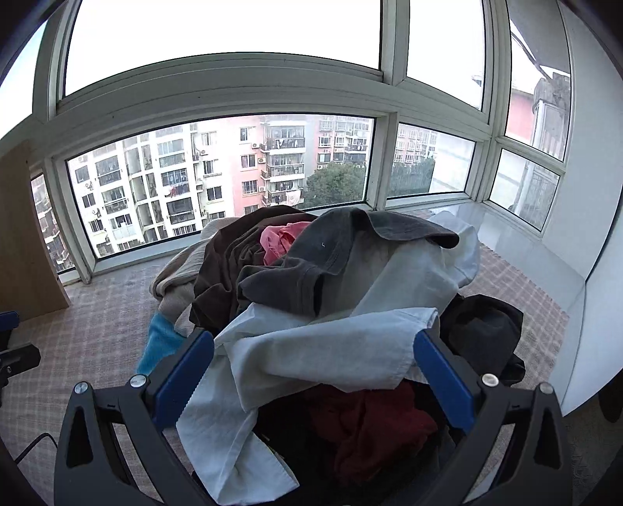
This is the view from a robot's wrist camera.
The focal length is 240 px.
Identify whichever of the point at [333, 361] and the point at [401, 185] lies farther from the camera.
Options: the point at [401, 185] | the point at [333, 361]
Answer:
the point at [401, 185]
What is the depth value of the point at [368, 197]?
Options: 148.7 centimetres | 73.6 centimetres | 300.2 centimetres | 36.5 centimetres
Answer:
73.6 centimetres
which one closer to camera, the point at [363, 438] or the point at [227, 405]?
Options: the point at [363, 438] | the point at [227, 405]
Answer:
the point at [363, 438]
distance camera the point at [336, 431]
Options: 17.4 centimetres | 26.5 centimetres | 7.6 centimetres | 11.5 centimetres
Answer:
17.4 centimetres
the depth at the point at [480, 221]?
Options: 149.8 centimetres | 23.9 centimetres | 81.3 centimetres | 44.1 centimetres
Answer:
81.3 centimetres
How distant is the point at [336, 431] from the point at [333, 361]?
Options: 19.2 centimetres | 5.5 centimetres | 8.4 centimetres | 12.7 centimetres
Answer:
8.4 centimetres
So how far is the point at [368, 197] from the point at [227, 405]?
Options: 39.8 centimetres | 69.1 centimetres | 23.0 centimetres
Answer:
69.1 centimetres
